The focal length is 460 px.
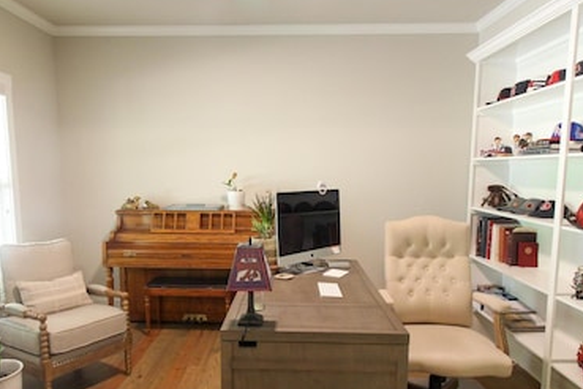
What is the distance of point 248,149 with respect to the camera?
4.16m

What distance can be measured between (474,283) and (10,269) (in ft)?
12.0

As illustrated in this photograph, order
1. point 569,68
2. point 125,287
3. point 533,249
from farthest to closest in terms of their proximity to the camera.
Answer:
point 125,287, point 533,249, point 569,68

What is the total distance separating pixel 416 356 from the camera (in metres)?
2.23

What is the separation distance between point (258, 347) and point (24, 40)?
328cm

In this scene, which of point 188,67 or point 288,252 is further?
point 188,67

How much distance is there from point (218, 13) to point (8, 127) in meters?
1.83

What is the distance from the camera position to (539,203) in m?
2.89

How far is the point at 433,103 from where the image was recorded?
417 cm

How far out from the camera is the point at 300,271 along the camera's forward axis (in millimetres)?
2707

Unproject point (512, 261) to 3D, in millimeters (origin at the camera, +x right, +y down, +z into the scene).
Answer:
(1430, 449, 3048)

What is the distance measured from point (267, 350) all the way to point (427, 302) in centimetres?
129

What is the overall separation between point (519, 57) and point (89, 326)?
3667 mm

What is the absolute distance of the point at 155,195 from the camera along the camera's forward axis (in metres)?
4.14

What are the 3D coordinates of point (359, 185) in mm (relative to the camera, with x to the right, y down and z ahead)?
(599, -63, 4184)

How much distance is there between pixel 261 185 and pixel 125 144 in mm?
1293

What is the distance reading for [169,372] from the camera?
3.01m

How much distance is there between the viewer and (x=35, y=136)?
3.73m

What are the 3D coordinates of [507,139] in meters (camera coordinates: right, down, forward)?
(1.71, -0.42, 3.83)

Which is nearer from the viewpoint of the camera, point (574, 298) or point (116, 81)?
point (574, 298)

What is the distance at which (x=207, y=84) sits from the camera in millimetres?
4127

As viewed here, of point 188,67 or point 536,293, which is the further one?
point 188,67

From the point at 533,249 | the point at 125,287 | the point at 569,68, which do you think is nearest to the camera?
the point at 569,68
